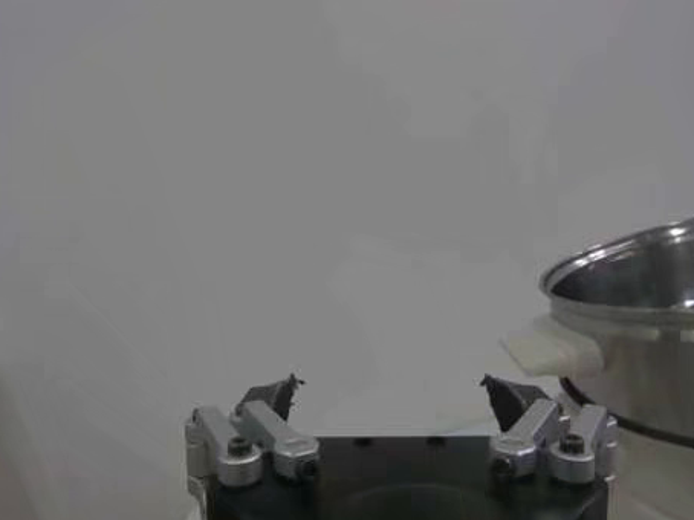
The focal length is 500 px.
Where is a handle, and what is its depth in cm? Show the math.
Location: (551, 351)
Opposite edges: (503, 345), (598, 345)
Span in the image = 598 - 503 = 95 px
Physical span ≈ 6.3 cm
Depth = focal length · physical span / span in the image = 500 · 6.3 / 95 = 33.2 cm
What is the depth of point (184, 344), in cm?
62.2
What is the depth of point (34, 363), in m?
0.614
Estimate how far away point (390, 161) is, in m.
0.594
